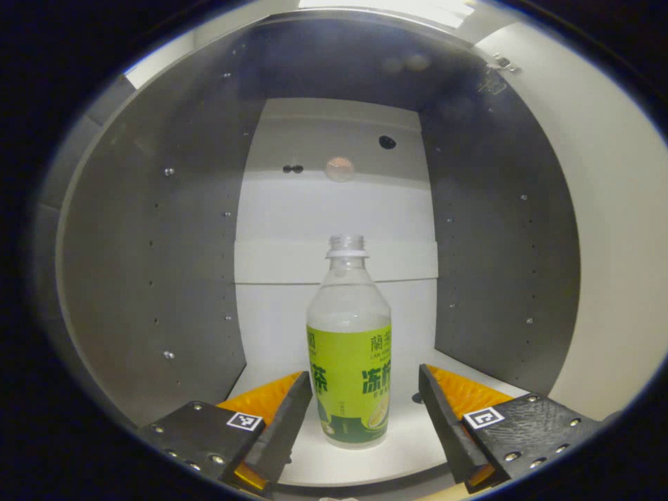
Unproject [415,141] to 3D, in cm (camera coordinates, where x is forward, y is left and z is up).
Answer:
(41.3, -17.1, 27.6)

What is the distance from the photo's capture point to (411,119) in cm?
42.2

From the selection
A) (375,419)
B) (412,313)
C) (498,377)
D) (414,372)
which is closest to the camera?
(375,419)

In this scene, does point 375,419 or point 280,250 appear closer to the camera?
point 375,419

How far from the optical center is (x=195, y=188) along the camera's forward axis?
0.196m

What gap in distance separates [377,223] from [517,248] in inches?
9.04

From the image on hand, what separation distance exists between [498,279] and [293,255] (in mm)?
296

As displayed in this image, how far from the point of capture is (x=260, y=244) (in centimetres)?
33.8

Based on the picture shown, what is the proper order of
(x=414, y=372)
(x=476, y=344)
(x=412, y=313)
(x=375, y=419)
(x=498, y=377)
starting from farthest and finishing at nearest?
1. (x=412, y=313)
2. (x=414, y=372)
3. (x=476, y=344)
4. (x=498, y=377)
5. (x=375, y=419)

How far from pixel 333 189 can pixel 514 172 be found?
28.4cm

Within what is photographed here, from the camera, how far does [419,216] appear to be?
0.382 m

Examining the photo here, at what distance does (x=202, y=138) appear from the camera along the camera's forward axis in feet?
0.592

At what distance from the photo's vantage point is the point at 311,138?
38.6 centimetres

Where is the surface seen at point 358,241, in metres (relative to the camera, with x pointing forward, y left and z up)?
(0.152, -0.016, 0.007)

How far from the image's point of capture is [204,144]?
189mm

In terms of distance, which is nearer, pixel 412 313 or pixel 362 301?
pixel 362 301

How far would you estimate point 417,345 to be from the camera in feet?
1.147

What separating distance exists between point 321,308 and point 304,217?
0.814ft

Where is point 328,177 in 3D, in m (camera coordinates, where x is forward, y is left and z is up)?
(0.375, 0.013, 0.147)

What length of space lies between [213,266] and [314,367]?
7.78 inches

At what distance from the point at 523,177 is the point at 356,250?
218 millimetres

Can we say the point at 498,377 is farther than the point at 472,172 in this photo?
No

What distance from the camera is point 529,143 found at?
0.481 feet
